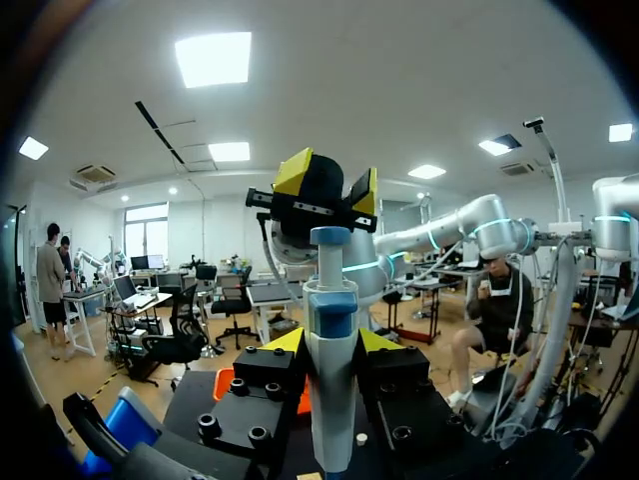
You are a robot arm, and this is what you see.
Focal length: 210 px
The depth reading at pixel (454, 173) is 3.9 m.
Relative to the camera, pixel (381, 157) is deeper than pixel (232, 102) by 1.8 m.
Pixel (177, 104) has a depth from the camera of 1.3 m.
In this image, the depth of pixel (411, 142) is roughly 2.7 m.
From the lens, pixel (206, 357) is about 1.9 m away.
